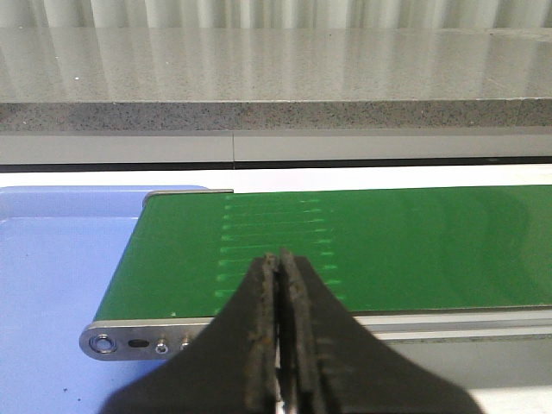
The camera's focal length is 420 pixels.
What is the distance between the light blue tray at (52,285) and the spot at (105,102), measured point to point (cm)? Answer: 24 cm
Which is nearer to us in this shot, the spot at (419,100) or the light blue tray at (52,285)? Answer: the light blue tray at (52,285)
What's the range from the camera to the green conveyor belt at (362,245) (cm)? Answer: 31 cm
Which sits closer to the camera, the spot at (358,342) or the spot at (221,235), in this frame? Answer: the spot at (358,342)
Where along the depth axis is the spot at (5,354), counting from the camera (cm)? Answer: 30 cm
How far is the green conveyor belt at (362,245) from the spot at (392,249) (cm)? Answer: 2 cm
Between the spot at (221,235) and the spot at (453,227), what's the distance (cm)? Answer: 18 cm
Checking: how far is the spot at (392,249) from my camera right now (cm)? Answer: 30 cm
